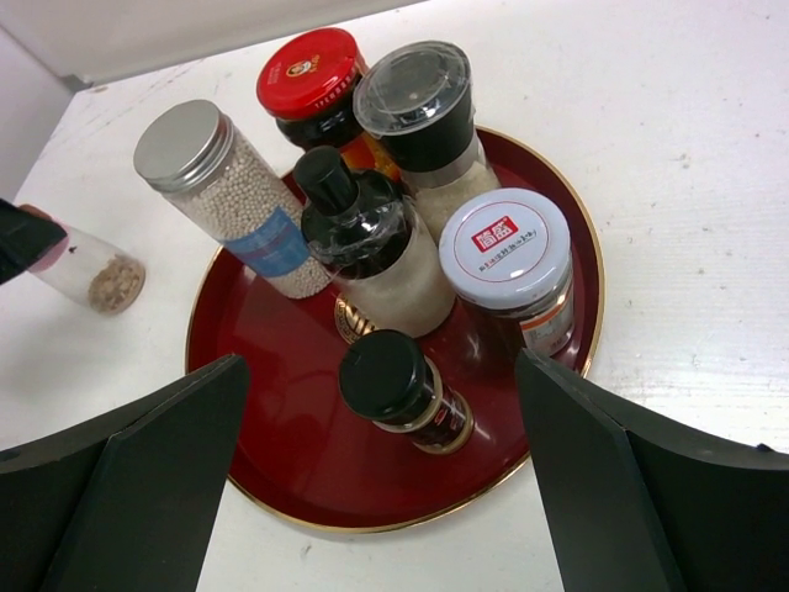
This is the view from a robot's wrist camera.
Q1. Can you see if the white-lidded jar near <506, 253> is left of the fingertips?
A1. Nope.

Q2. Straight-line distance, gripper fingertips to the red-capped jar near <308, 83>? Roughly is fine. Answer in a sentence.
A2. I'd put it at 19 cm.

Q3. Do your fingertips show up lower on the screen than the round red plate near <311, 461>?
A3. Nope.

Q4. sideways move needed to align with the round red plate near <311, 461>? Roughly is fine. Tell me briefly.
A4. 5 cm left, approximately.

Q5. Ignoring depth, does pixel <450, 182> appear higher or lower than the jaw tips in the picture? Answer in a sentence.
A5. In the picture, pixel <450, 182> appears higher than the jaw tips.

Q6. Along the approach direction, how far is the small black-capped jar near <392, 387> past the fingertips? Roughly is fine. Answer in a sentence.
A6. It's 2 cm.

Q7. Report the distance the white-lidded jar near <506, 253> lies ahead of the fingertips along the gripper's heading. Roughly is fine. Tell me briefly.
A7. Close to 8 cm.

